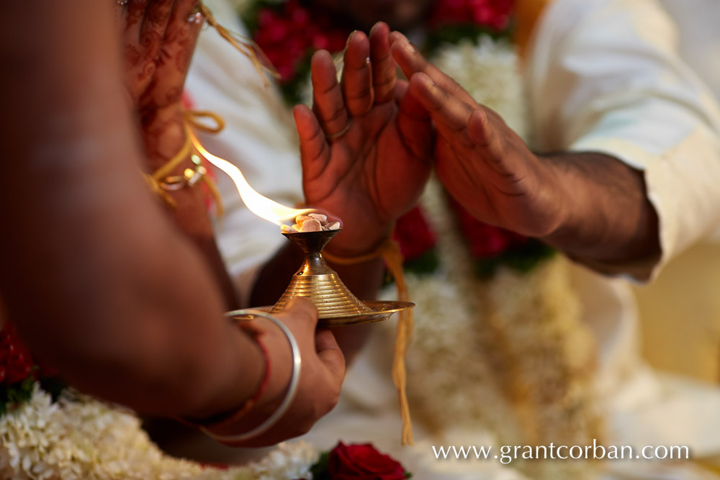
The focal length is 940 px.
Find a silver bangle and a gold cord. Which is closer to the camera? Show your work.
Silver bangle: pixel (290, 386), depth ≈ 52.6 cm
Gold cord: pixel (403, 322), depth ≈ 73.2 cm
Compare the depths: 52.6 < 73.2
Answer: silver bangle
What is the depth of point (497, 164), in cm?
69.5
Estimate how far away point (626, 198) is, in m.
0.862
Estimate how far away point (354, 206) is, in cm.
74.3
